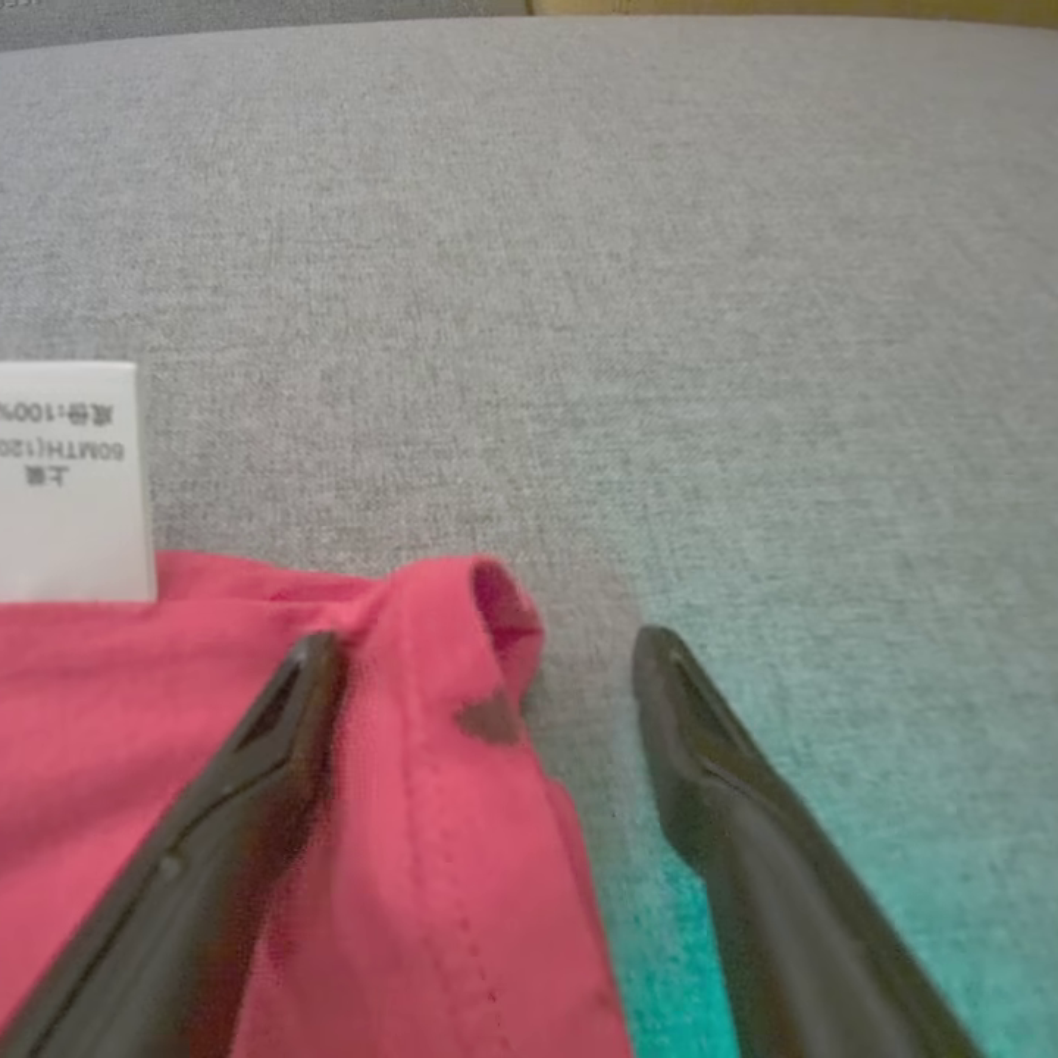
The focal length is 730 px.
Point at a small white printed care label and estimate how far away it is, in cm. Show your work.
Pixel: (37, 420)
Edge pixels: (43, 362), (49, 600)
Size in the image = √((49 - 43)² + (600 - 362)²) = 238 px
Actual size ≈ 3.1 cm
Distance from the camera = focal length · actual size / size in the image = 730 · 3.1 / 238 = 9.5 cm
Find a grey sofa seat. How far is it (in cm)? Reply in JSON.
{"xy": [860, 332], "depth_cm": 14.1}
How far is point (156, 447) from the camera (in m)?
0.122
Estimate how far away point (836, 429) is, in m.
0.128
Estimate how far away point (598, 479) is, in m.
0.121
